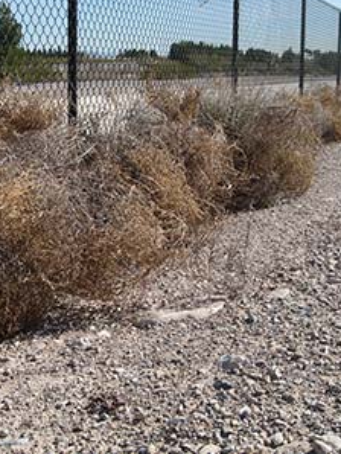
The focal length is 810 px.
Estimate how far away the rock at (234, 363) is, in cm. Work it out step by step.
Opposite edges: (219, 360), (246, 364)
True size ≈ 11.4 cm
Size in pixels = √((246 − 219)² + (364 − 360)²) = 27 px
Distance from the camera = focal length × true size / size in pixels = 810 × 11.4 / 27 = 342.0 cm
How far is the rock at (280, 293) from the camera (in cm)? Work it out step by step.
Opposite edges: (268, 294), (290, 292)
True size ≈ 11.9 cm
Size in pixels = √((290 − 268)² + (294 − 292)²) = 22 px
Distance from the camera = focal length × true size / size in pixels = 810 × 11.9 / 22 = 438.1 cm
